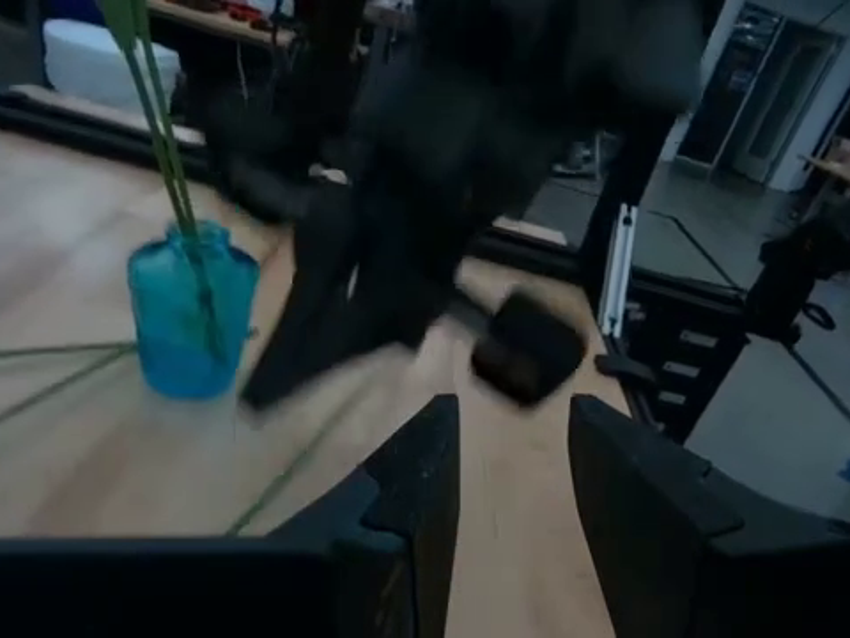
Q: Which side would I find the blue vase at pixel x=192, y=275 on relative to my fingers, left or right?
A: left
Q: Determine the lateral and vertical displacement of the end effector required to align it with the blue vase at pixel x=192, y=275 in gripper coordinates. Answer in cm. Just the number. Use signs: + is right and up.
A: [-16.4, -2.8]
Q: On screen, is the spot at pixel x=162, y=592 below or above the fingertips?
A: below
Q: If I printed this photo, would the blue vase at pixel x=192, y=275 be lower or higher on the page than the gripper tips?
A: higher
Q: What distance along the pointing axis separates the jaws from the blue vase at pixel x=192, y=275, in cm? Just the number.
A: 21.1
